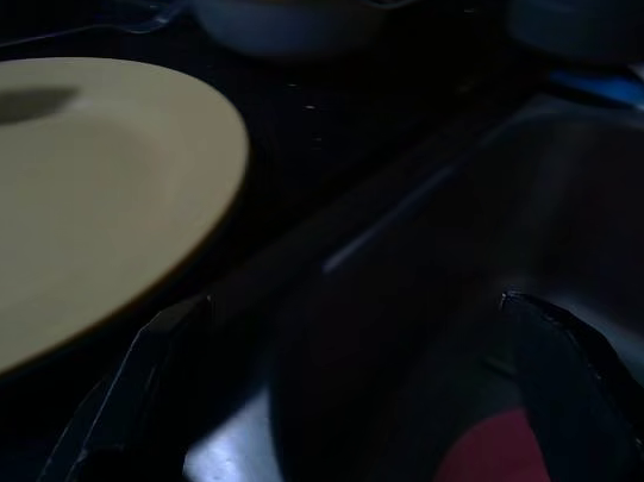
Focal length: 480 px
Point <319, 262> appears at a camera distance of 0.220 m.
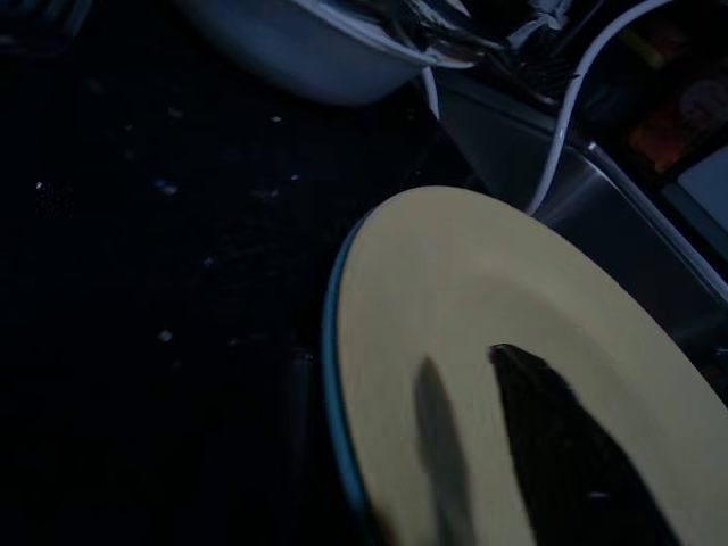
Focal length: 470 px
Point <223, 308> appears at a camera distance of 0.123 m.
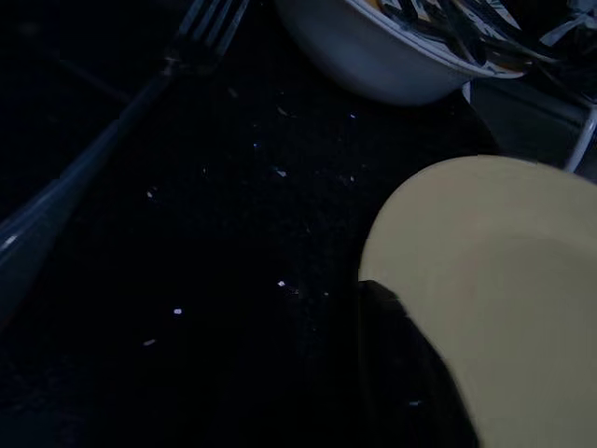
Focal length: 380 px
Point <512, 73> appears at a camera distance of 0.197 m.
